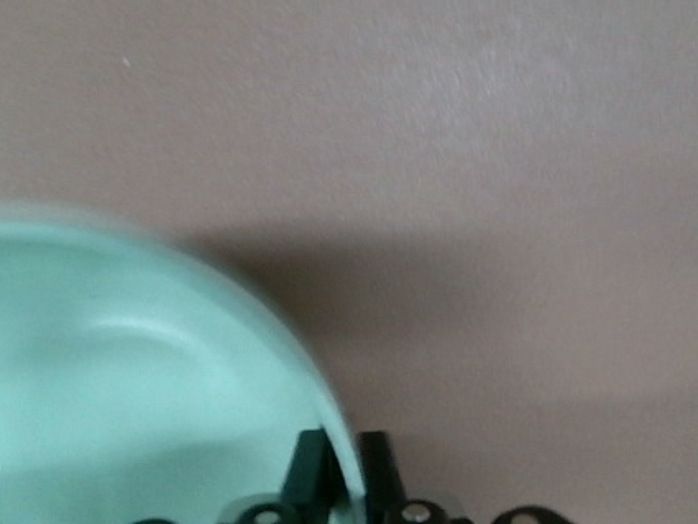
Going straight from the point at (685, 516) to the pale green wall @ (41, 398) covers 180 mm.
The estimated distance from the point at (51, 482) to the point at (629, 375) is 159 mm.
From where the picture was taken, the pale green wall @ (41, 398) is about 174 mm away.
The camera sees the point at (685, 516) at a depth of 176 mm.
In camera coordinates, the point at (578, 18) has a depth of 161 mm.
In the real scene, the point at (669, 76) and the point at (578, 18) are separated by 29 mm, point to point.
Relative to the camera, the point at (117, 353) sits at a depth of 172 mm.
